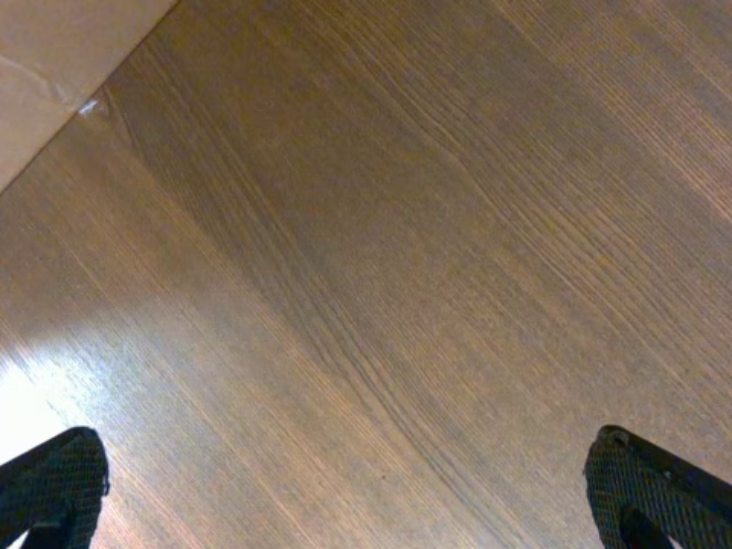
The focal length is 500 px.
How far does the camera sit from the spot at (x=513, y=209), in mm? Roughly 363mm
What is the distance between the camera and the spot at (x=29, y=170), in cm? Roughly 41.6cm
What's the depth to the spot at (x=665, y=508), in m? Roughly 0.074m
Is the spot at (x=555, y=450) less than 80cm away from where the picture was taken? Yes
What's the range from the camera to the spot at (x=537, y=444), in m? Roughly 0.355m
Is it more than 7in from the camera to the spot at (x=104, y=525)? Yes
